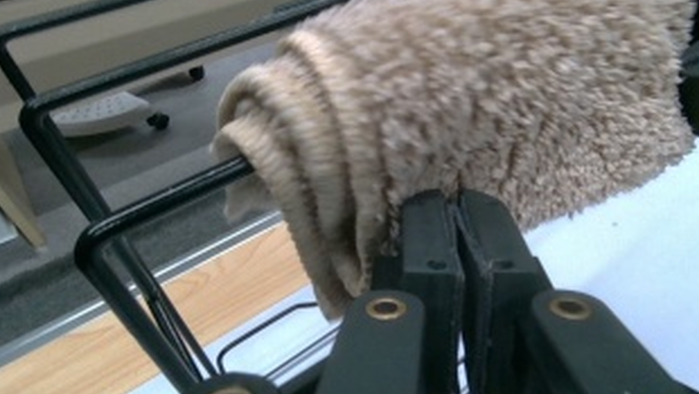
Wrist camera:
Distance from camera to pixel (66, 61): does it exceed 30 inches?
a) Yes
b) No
a) Yes

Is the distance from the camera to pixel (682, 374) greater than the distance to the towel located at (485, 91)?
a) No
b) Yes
b) Yes

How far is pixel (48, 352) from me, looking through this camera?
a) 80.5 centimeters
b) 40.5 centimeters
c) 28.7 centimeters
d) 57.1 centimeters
b) 40.5 centimeters

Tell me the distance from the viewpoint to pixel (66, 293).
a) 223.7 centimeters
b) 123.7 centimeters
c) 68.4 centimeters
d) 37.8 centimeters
b) 123.7 centimeters

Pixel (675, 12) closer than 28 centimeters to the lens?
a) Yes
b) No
a) Yes

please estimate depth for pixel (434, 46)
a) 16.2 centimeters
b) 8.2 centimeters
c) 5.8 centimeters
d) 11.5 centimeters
d) 11.5 centimeters

